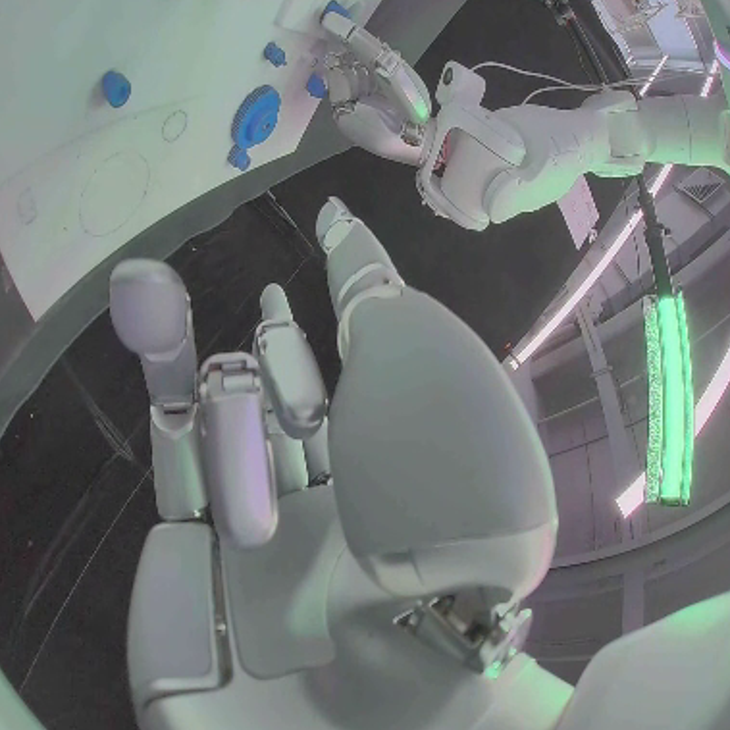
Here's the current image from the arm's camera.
Prompt: Need the farther of the surface at [251, 307] and the surface at [239, 182] from the camera.
Response: the surface at [251, 307]

Prompt: What's the depth of the surface at [237, 237] in this frame? Measure in cm. Roughly is fine. Write numbers in words.
Response: seventy-two centimetres

Prompt: Work out how far the surface at [237, 237] is from the surface at [230, 270]. Measure in cm. Roughly is fine. Write numbers in words.
Response: nine centimetres

Prompt: Need the camera-distance difference: the surface at [399, 210] minus the surface at [149, 126]. Measure in cm. Roughly is fine. Write numbers in words.
Response: eighty-two centimetres

